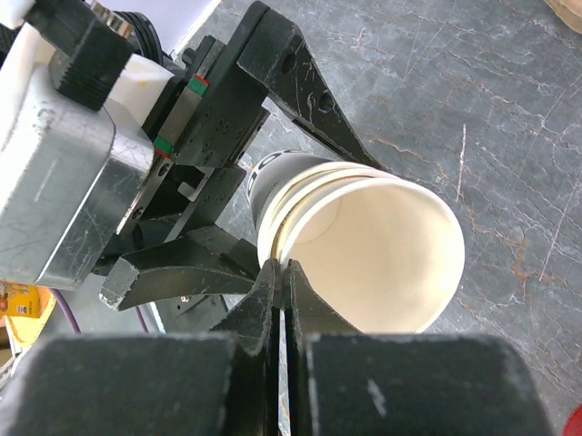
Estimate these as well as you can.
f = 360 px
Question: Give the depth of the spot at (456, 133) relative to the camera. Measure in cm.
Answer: About 32.0 centimeters.

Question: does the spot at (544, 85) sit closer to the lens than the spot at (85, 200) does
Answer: No.

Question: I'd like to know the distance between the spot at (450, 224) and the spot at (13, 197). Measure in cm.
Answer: About 16.0 centimeters.

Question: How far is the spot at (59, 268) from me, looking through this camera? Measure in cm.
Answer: About 7.9 centimeters.

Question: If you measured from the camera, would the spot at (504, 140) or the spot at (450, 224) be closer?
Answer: The spot at (450, 224).

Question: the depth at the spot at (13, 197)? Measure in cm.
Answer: About 6.7 centimeters.

